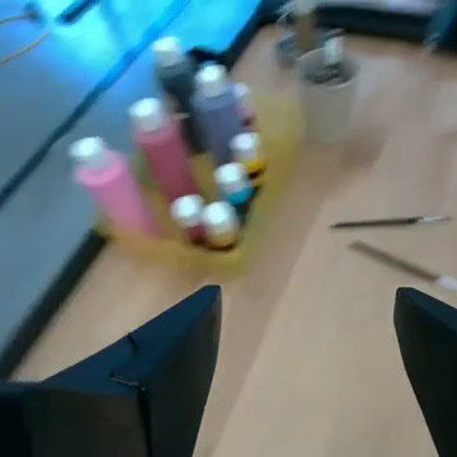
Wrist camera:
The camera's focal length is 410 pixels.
Tap the white cap seen at 147,114 on its side nearest the cup. Does it scoot right or left as the camera sees it?
[A] right [B] left
[B]
If the white cap seen at 147,114 and the cup were swept rightward together in the camera's view, which of the white cap seen at 147,114 or the cup would be at the back, liable to be bumped from behind?
[A] the cup [B] the white cap
[B]
